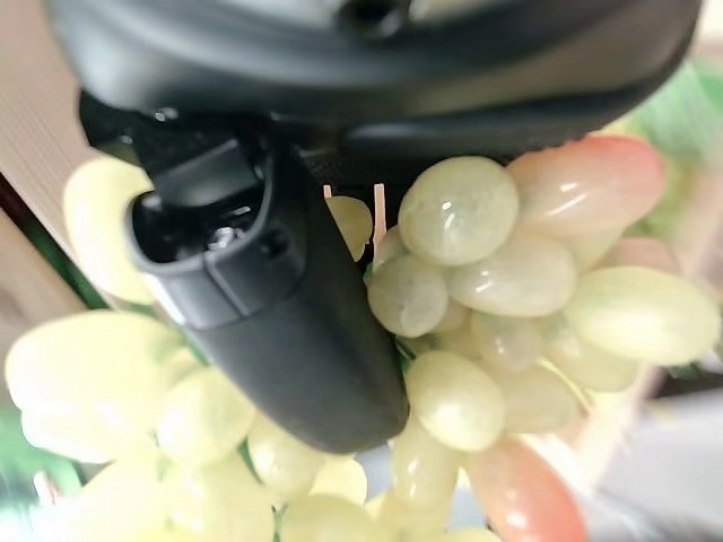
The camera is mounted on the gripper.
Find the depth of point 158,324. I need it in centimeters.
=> 7.9
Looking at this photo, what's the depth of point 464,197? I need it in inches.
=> 2.5
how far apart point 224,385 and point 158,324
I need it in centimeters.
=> 2.1
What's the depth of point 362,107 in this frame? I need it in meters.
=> 0.050
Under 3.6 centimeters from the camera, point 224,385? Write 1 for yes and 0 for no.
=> 0
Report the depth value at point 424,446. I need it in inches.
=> 3.4
